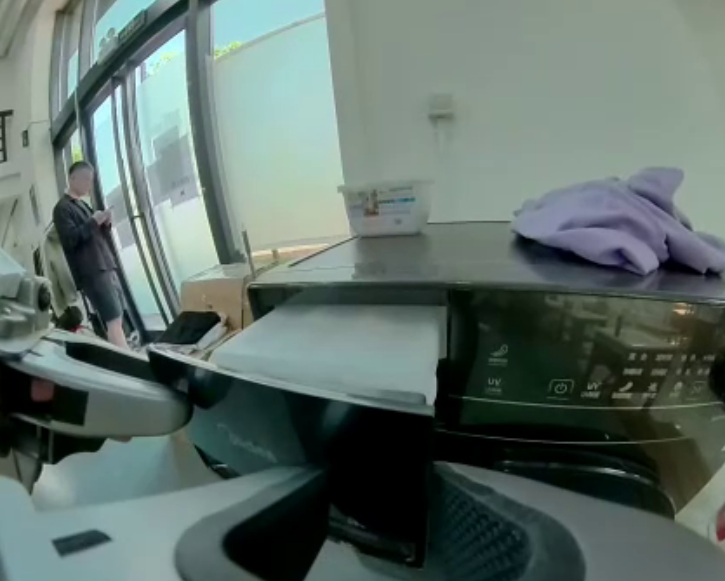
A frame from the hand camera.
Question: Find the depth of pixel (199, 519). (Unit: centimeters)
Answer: About 4.9 centimeters

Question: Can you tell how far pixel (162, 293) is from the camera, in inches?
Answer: About 76.2 inches

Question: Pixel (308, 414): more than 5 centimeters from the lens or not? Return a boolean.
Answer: True

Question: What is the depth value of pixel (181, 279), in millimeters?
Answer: About 1889 millimeters

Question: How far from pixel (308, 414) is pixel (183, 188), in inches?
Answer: About 81.0 inches

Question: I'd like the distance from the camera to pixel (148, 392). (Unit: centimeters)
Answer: About 10.7 centimeters

